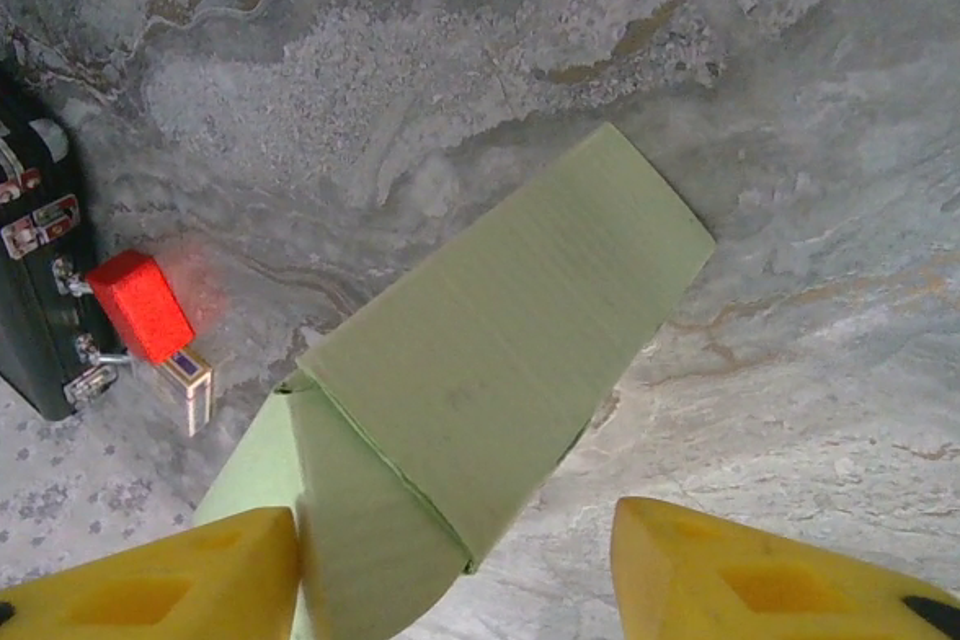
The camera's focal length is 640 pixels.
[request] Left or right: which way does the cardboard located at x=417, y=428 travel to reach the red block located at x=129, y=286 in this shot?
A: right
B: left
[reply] B
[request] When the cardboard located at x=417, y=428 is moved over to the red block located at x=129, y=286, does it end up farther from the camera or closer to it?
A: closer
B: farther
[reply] B
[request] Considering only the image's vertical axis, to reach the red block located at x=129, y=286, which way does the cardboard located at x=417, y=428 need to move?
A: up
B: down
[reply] A
